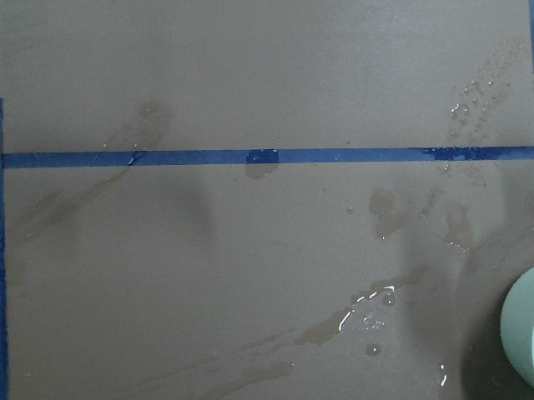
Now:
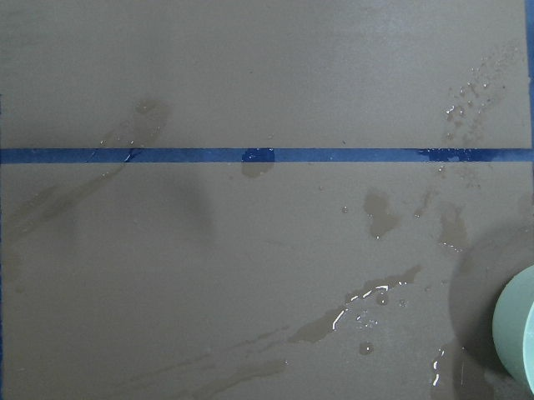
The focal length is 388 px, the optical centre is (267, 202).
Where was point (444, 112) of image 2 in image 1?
[448, 111]
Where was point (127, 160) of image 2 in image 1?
[130, 163]
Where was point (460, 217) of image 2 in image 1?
[467, 216]
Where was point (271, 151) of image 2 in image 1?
[275, 152]
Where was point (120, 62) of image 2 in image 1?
[122, 64]
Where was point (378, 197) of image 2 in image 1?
[383, 197]
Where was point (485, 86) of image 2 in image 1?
[489, 84]
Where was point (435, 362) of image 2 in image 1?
[442, 363]
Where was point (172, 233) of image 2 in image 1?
[176, 236]
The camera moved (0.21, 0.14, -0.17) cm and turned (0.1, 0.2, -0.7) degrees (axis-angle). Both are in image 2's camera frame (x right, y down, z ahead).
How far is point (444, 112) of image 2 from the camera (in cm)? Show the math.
Match in image 1: (448, 111)
Lens distortion: small
Without the rotation = (448, 111) rotated by (-0.1, -0.2, 0.7) degrees = (447, 114)
Parallax in x = 447 - 444 = 3 px, too small to triangulate
Depth ≈ 29.6 cm
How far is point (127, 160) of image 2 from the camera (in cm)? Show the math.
Match in image 1: (130, 163)
Lens distortion: small
Without the rotation = (130, 163) rotated by (-0.1, -0.2, 0.7) degrees = (129, 162)
Parallax in x = 129 - 127 = 2 px, too small to triangulate
Depth ≈ 26.4 cm
